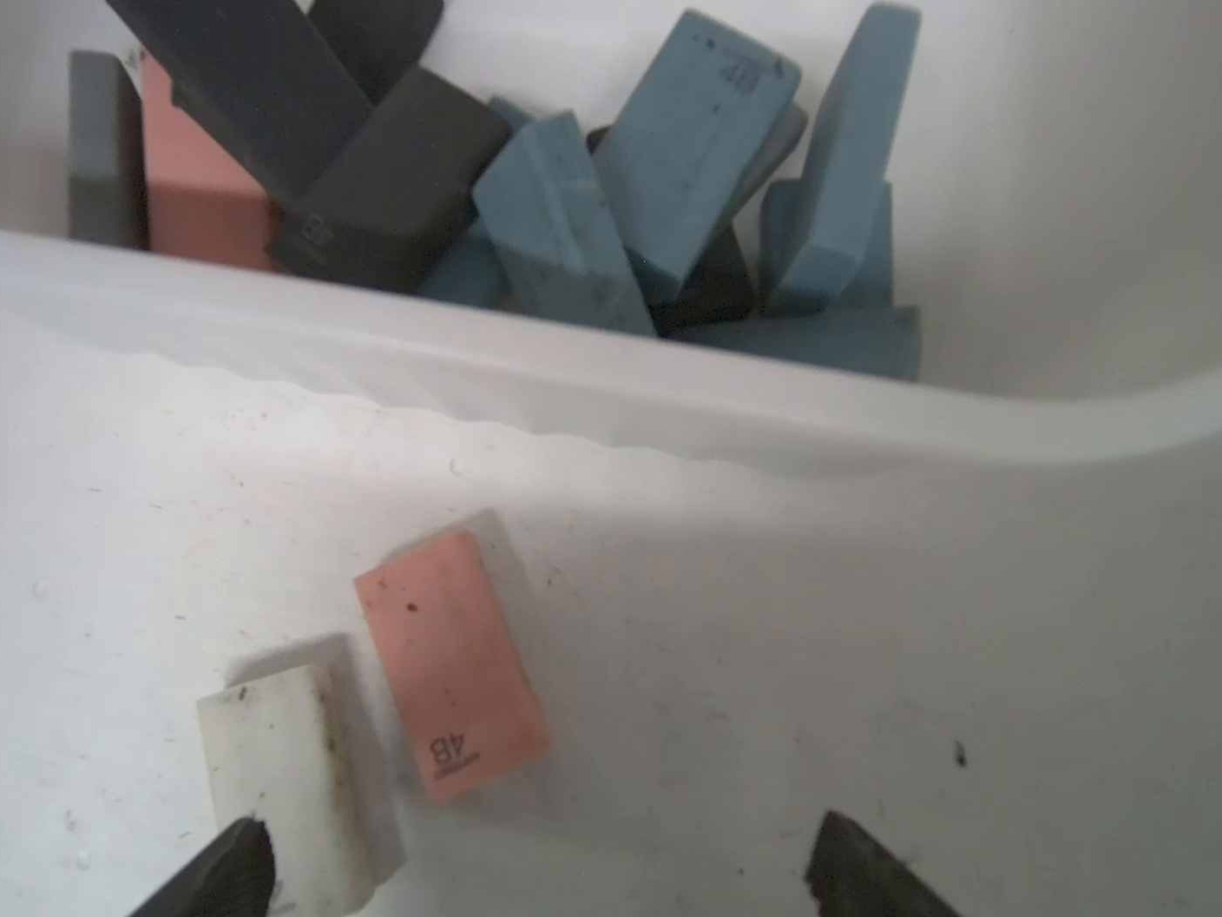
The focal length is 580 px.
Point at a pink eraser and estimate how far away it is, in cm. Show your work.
Pixel: (452, 669)
Endpoints: (391, 690), (512, 642)
Apparent size = √((512 − 391)² + (690 − 642)²) = 130 px
Real size ≈ 2.5 cm
Depth = focal length × real size / apparent size = 580 × 2.5 / 130 = 11.2 cm
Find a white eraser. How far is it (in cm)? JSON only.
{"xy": [287, 787], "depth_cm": 11.3}
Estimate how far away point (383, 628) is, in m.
0.116
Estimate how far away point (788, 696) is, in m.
0.119
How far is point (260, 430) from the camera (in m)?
0.133
